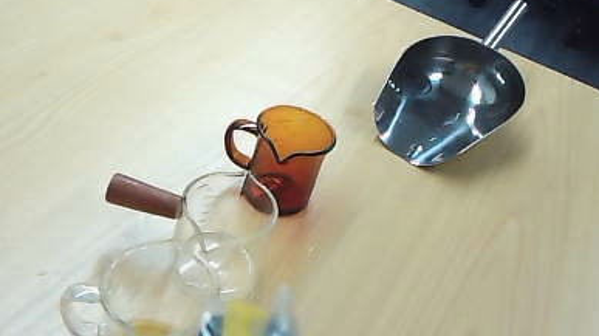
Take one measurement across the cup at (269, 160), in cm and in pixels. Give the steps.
True size ≈ 7.4 cm
Edge pixels: (252, 197), (295, 106)
Size in the image = √((295 − 252)² + (197 − 106)²) = 101 px
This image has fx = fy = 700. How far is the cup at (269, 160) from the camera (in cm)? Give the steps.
Distance = focal length × true size / size in the image = 700 × 7.4 / 101 = 51.3 cm
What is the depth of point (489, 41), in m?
0.73
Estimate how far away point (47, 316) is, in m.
0.40
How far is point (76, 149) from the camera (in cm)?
52.0
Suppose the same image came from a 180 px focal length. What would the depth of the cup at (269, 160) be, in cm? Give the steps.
Distance = focal length × true size / size in the image = 180 × 7.4 / 101 = 13.2 cm
